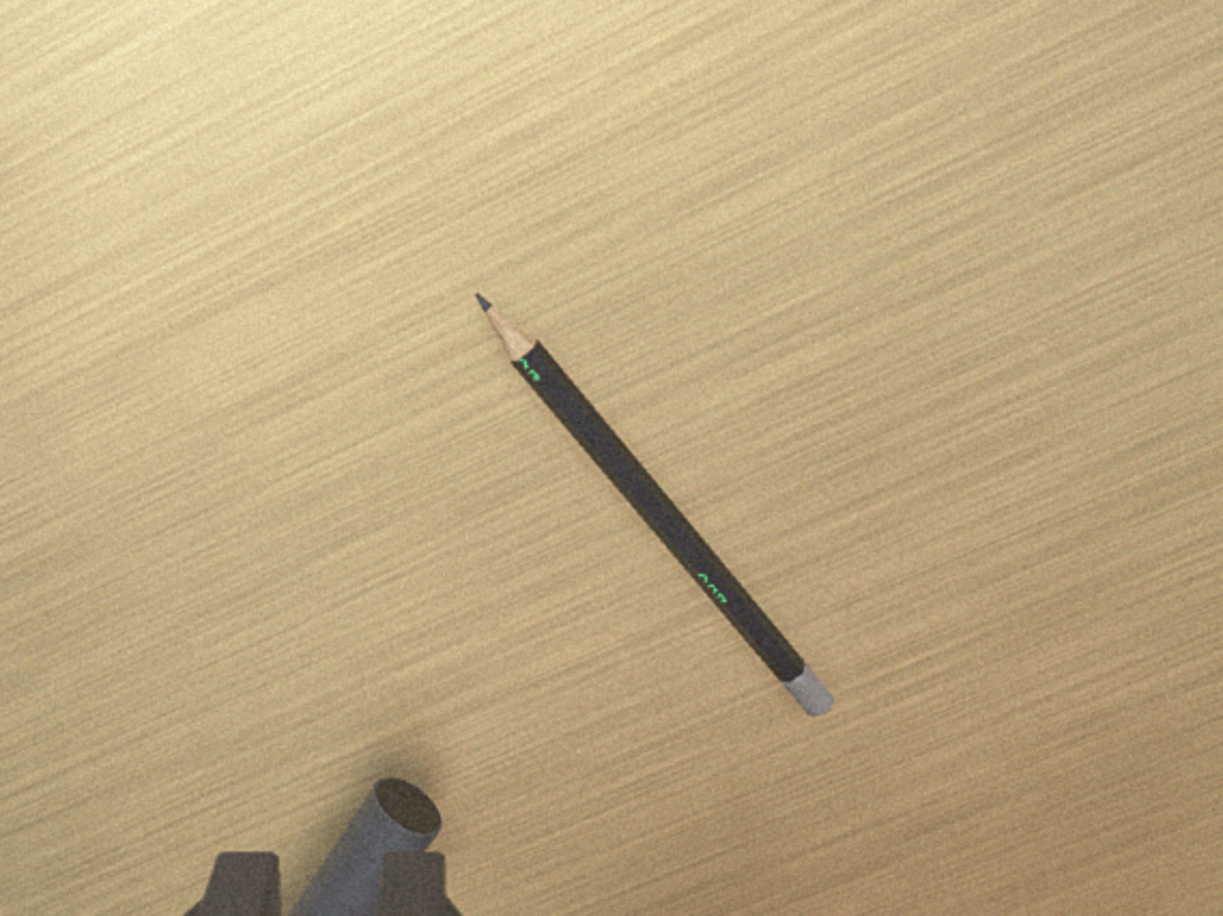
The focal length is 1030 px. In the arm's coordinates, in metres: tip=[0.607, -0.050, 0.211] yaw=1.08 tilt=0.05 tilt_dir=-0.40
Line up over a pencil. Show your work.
Pencil: pixel (658, 512)
Where the gripper would land: (386, 485)
Offset right in the image ≈ 0.057 m
Offset up in the image ≈ -0.003 m
Image right, in the arm's axes = (cos(yaw), sin(yaw)) = (cos(1.08), sin(1.08)) = (0.471, 0.882)
Image up, in the arm's axes = (-sin(yaw), cos(yaw)) = (-0.882, 0.471)
Move = offset right · image right + offset up · image up = 0.057 · (0.471, 0.882) + (-0.003) · (-0.882, 0.471) = (0.029, 0.049) m
Target = tip + move = (0.607, -0.050) + (0.029, 0.049) = (0.636, -0.001) m
Distance to move = √(0.029² + 0.049²) = 0.057 m
Already lined up (within 0.02 m)? 0.057 ≥ 0.02, so no
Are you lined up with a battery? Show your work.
Battery: pixel (344, 895)
Where the gripper would land: (386, 485)
Offset right in the image ≈ -0.009 m
Offset up in the image ≈ -0.091 m
Image right, in the arm's axes = (cos(yaw), sin(yaw)) = (cos(1.08), sin(1.08)) = (0.471, 0.882)
Image up, in the arm's axes = (-sin(yaw), cos(yaw)) = (-0.882, 0.471)
Move = offset right · image right + offset up · image up = -0.009 · (0.471, 0.882) + (-0.091) · (-0.882, 0.471) = (0.076, -0.051) m
Target = tip + move = (0.607, -0.050) + (0.076, -0.051) = (0.683, -0.101) m
Distance to move = √(0.076² + (-0.051)²) = 0.092 m
Lined up (within 0.02 m)? 0.092 ≥ 0.02, so no
